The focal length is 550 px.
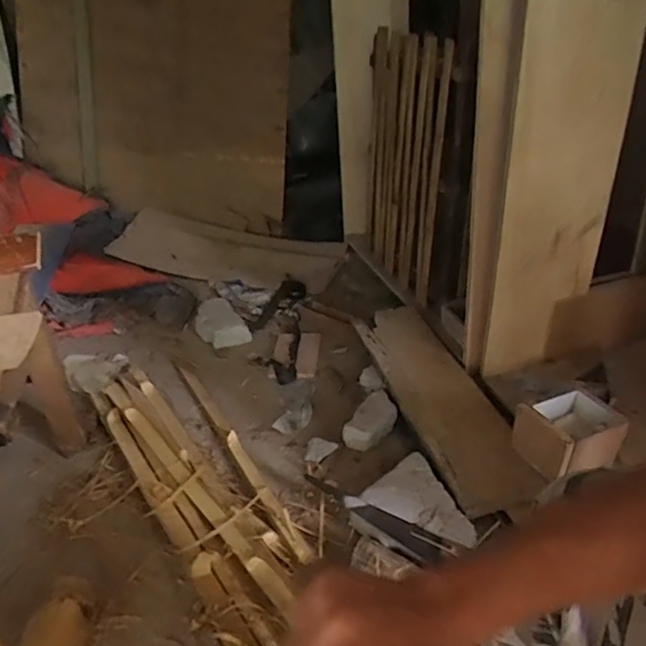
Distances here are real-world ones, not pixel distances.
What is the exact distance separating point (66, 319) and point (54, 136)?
843mm

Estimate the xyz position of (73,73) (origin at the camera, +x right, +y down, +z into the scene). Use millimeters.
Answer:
(-907, -907, 2003)

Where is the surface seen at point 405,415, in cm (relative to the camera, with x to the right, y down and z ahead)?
(17.8, 20.0, 119.1)

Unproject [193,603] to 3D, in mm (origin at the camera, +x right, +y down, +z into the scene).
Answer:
(-219, 475, 930)

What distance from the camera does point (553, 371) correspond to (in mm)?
1227

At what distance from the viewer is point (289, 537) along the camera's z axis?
39.46 inches

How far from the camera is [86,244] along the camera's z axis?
2043 mm

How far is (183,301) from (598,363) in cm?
122.4

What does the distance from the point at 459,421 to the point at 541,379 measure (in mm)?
216

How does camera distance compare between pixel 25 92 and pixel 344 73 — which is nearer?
pixel 344 73

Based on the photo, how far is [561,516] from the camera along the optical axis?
40.5 cm

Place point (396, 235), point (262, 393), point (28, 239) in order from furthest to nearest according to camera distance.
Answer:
1. point (396, 235)
2. point (262, 393)
3. point (28, 239)

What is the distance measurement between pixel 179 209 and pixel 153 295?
51.2cm

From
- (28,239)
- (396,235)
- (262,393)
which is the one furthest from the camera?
(396,235)

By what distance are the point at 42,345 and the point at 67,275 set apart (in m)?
0.932

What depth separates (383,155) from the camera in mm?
1551

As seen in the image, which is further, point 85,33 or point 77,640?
point 85,33

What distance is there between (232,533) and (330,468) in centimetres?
26.0

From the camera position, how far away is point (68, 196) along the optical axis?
2182mm

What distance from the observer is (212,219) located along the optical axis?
2.166m

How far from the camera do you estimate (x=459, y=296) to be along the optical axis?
128.8 centimetres

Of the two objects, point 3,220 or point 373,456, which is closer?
point 373,456

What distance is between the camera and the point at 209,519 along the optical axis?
1.039 m
